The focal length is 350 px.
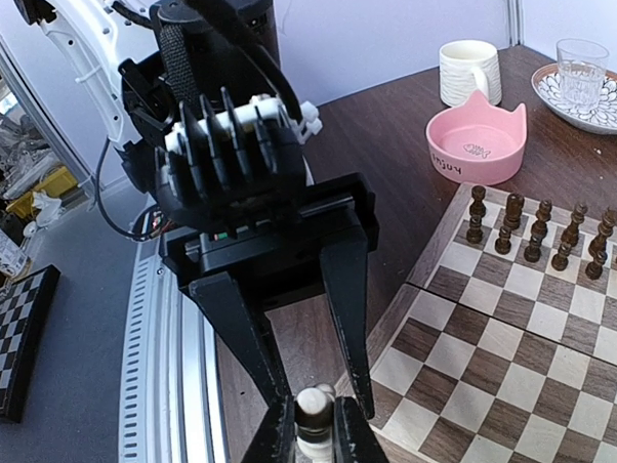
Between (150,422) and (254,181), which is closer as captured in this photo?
(254,181)

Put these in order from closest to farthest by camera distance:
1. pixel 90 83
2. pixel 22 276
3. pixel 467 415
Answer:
pixel 467 415
pixel 90 83
pixel 22 276

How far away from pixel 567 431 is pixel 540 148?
34.9 cm

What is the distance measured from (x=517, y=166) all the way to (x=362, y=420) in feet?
1.256

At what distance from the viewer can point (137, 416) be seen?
297 millimetres

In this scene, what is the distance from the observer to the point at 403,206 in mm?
386

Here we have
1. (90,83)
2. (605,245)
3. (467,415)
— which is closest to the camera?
(467,415)

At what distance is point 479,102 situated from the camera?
40.4cm

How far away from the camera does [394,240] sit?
35.8 cm

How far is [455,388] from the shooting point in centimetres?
21.9

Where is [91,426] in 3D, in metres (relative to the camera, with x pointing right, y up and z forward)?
(-0.246, -0.223, 0.299)

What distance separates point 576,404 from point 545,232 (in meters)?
0.155

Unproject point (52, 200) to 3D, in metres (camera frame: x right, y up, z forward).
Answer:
(-0.626, 0.075, 0.691)

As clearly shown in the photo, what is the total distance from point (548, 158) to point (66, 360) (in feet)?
2.269

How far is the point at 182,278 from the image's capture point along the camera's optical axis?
15.5 centimetres

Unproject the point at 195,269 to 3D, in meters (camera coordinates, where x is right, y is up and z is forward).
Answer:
(-0.054, -0.018, 0.158)

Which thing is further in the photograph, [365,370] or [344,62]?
[344,62]

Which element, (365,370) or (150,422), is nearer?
(365,370)

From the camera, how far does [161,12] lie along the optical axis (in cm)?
13.8

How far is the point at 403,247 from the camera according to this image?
349 millimetres

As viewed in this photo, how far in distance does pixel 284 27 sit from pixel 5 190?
2.742ft

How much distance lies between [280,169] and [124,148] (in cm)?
38.7

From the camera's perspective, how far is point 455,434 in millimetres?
197
